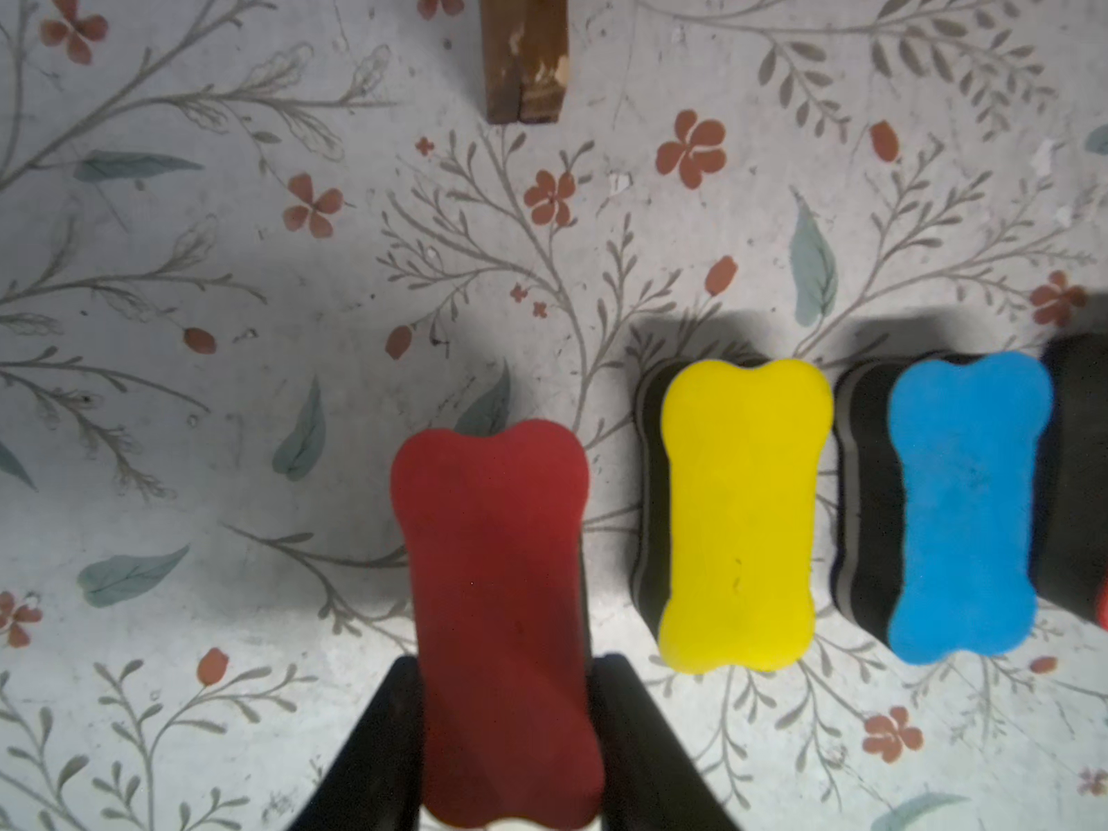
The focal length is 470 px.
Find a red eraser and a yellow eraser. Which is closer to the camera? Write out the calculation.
Red eraser: at (484, 751), depth ≈ 7.4 cm
Yellow eraser: at (747, 422), depth ≈ 10.2 cm
Depths: 7.4 < 10.2
Closer to the camera: red eraser
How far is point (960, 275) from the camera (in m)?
0.12
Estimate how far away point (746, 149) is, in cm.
11.1
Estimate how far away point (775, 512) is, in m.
0.10
